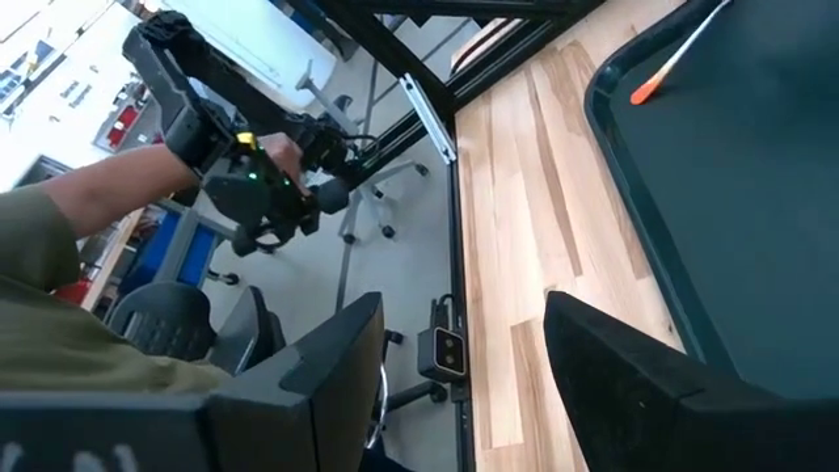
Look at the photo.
Q: Side of the tray at <721, 152> with respect to the end effector: left or right?
a) right
b) left
A: a
Q: Compute the distance along the gripper's forward axis from the finger tips to the tray at <721, 152>.
a) 18.6 inches
b) 11.3 inches
c) 30.6 inches
d) 50.3 inches
A: b
